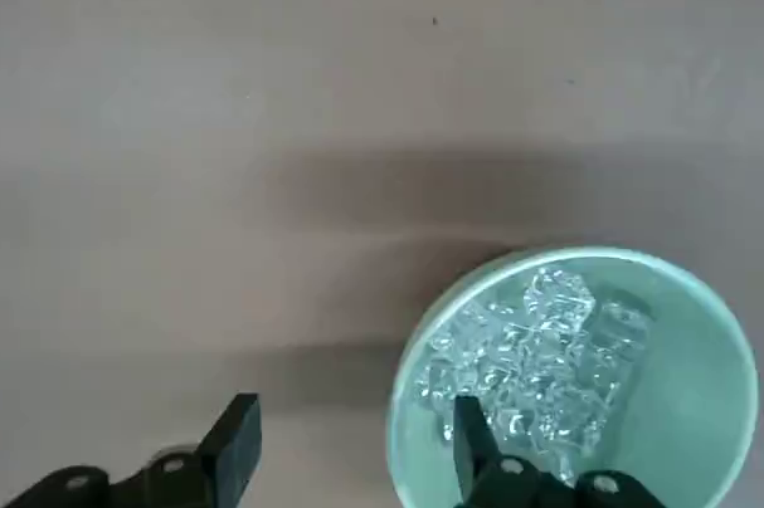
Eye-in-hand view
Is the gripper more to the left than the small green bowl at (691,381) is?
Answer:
yes
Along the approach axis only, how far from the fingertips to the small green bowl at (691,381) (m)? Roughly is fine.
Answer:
About 0.02 metres, forward only.
